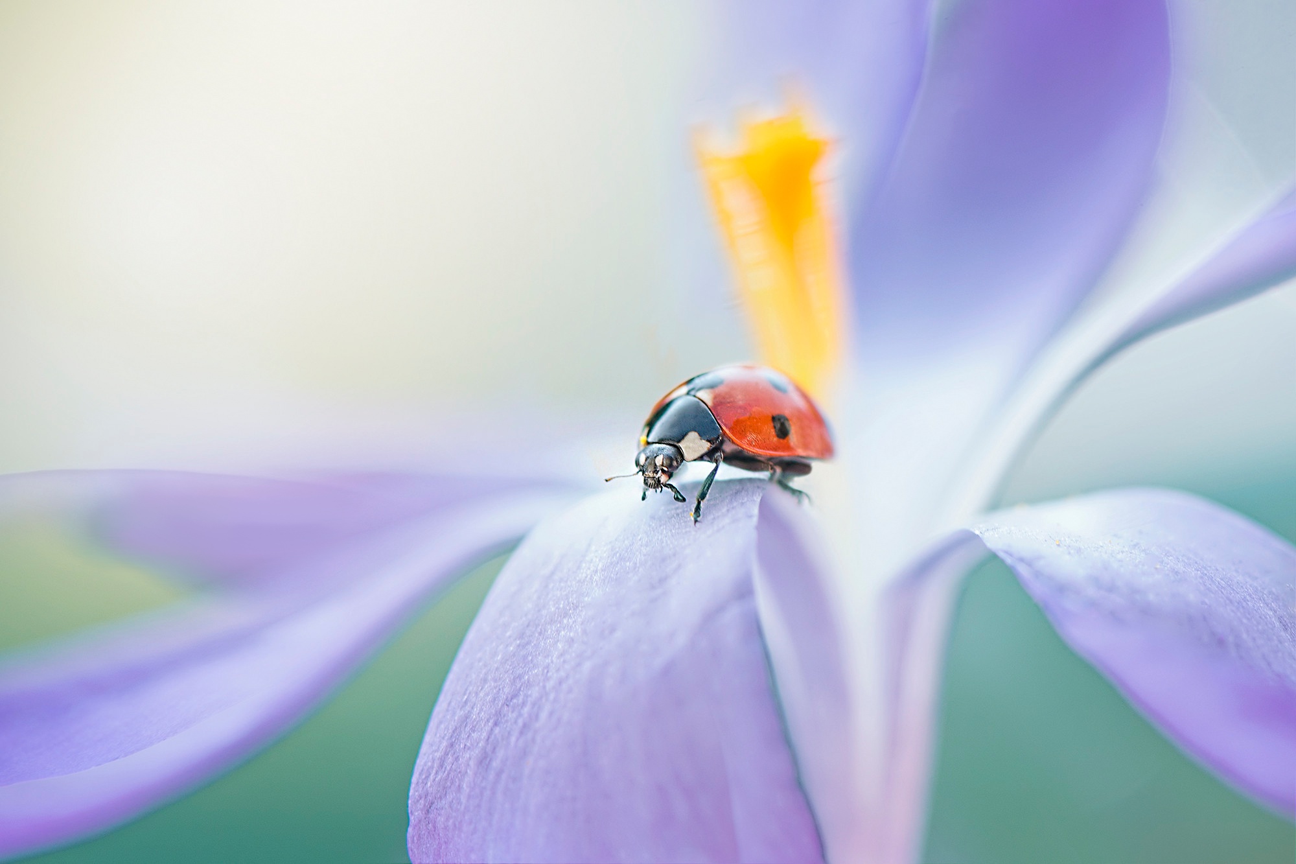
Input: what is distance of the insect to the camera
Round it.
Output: around 5 centimetres
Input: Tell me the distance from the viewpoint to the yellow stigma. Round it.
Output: around 7 centimetres
